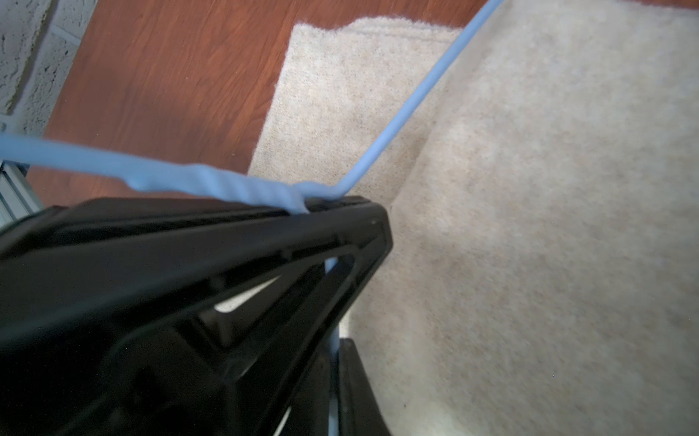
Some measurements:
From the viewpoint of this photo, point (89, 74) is 32 centimeters away.
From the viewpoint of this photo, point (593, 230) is 11 centimeters away.
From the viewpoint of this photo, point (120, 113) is 28 centimeters away.
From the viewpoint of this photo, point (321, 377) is 7 centimeters away.
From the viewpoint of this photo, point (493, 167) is 12 centimeters away.
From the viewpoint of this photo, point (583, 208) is 11 centimeters away.
